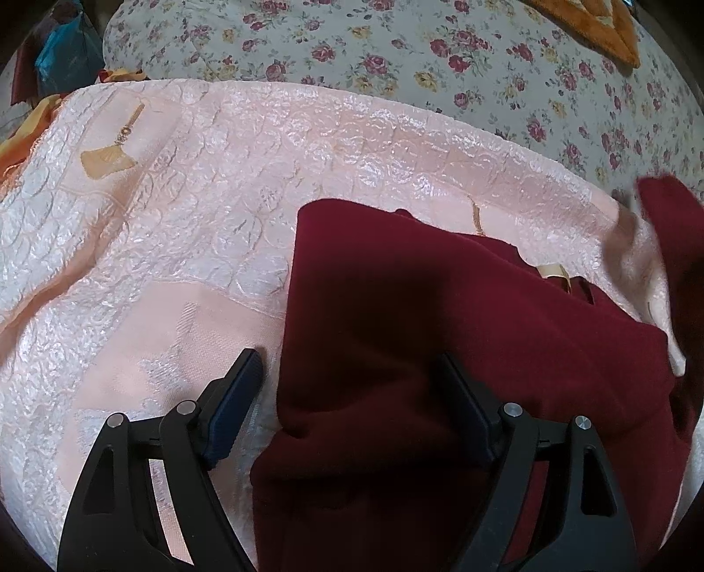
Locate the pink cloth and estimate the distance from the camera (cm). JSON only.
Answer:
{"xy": [219, 198], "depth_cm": 18.8}

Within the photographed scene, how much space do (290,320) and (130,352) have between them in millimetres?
85

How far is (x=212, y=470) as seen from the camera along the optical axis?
3.15 inches

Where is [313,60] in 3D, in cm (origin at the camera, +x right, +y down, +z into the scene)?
(-4.0, -25.3, 21.9)

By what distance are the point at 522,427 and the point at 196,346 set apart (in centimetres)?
13.3

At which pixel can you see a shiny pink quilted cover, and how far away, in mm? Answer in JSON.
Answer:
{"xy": [198, 185], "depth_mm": 198}

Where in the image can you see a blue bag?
(66,53)

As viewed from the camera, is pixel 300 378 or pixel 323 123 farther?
pixel 323 123

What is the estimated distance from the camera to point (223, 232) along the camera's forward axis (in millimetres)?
161

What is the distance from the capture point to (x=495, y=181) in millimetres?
223

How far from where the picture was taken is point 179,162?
19.8 centimetres

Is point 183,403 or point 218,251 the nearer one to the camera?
point 183,403

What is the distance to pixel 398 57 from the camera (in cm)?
21.1

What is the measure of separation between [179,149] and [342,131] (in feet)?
0.520

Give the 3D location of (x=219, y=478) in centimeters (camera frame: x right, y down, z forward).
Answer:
(-5.1, 7.5, 7.9)

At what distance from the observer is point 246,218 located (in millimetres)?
173

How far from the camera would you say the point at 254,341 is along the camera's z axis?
120 mm

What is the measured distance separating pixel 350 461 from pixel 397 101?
0.967 feet

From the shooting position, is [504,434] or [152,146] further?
[152,146]

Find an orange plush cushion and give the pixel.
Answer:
[603,26]

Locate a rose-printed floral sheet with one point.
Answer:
(440, 57)

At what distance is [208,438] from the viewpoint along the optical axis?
0.063m
